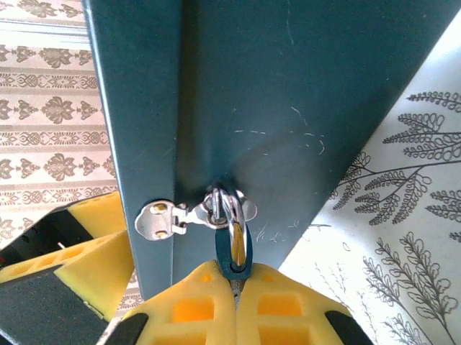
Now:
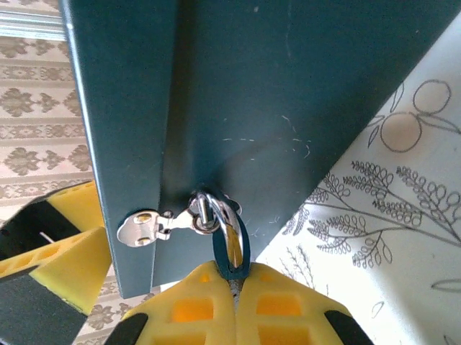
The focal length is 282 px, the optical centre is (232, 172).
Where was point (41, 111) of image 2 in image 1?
[80, 118]
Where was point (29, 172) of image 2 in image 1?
[66, 178]
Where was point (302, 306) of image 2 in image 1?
on the gripper
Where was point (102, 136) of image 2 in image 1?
moved
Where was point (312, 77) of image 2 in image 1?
moved
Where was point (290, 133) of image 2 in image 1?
moved
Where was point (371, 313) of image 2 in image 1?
out of view
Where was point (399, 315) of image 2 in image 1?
out of view
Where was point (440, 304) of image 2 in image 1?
out of view
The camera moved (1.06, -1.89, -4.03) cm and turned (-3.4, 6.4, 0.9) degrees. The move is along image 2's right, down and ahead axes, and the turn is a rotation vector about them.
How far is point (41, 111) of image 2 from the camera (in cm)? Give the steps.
Same point in image 1: (80, 118)
Lens distortion: small
Corrected for the turn = (80, 118) rotated by (3.4, -6.4, -0.9) degrees = (33, 99)
Shift in y = 99 - 111 = -12 px
Pixels from centre = 99 - 172 = -73 px
Depth = (focal length · move down - pixels from centre · move ahead) / shift = (282 · (-1.89) - (-73) · (-4.03)) / (-12) = (-532.98 - 294.19) / (-12) = -827.17 / (-12) = 68.9 cm
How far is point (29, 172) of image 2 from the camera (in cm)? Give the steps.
Same point in image 1: (66, 178)
Lens distortion: small
Corrected for the turn = (66, 178) rotated by (3.4, -6.4, -0.9) degrees = (20, 164)
Shift in x = 20 - 29 = -9 px, too small to triangulate
Depth ≈ 68.0 cm
